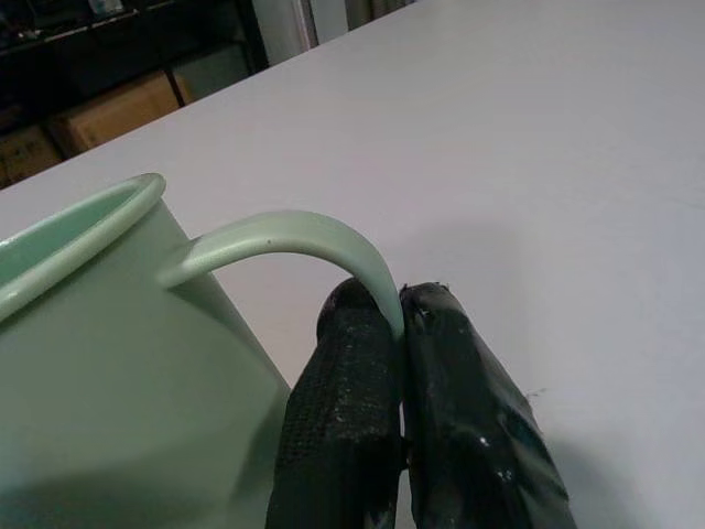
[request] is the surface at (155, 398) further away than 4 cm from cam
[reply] Yes.
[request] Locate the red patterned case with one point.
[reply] This image doesn't seem to have a red patterned case in it.
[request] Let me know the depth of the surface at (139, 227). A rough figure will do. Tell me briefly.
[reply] Approximately 8 cm.
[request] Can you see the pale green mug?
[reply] Yes.
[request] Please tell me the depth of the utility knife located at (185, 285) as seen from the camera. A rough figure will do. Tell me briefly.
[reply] There isn't a utility knife in this view.
